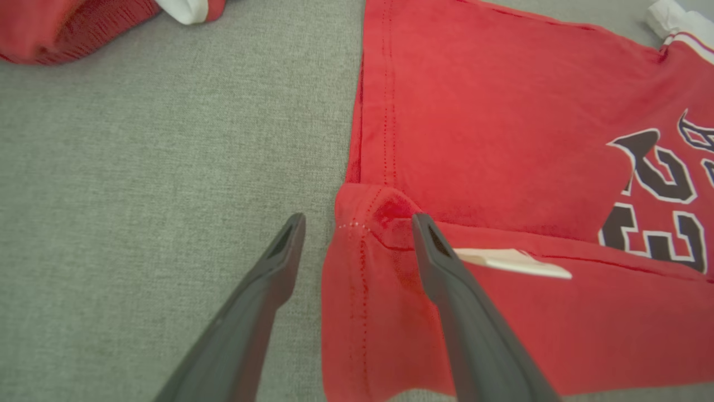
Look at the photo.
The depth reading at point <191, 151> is 5 inches.
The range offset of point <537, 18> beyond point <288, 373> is 3 inches.
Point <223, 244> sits 5 inches from the camera.
